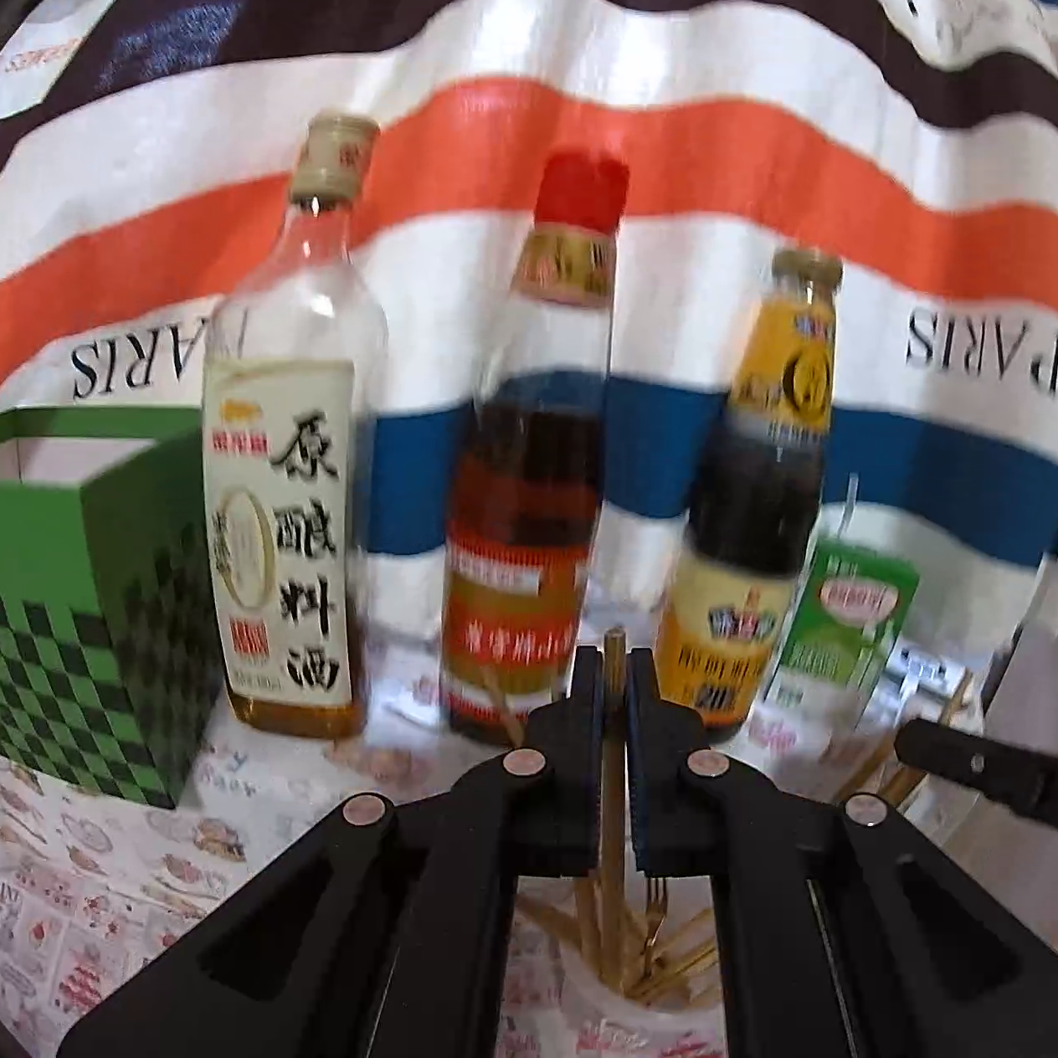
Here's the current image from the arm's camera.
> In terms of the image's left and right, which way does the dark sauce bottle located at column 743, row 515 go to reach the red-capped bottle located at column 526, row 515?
left
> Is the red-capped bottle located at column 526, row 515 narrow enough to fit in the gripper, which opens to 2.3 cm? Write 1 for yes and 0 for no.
0
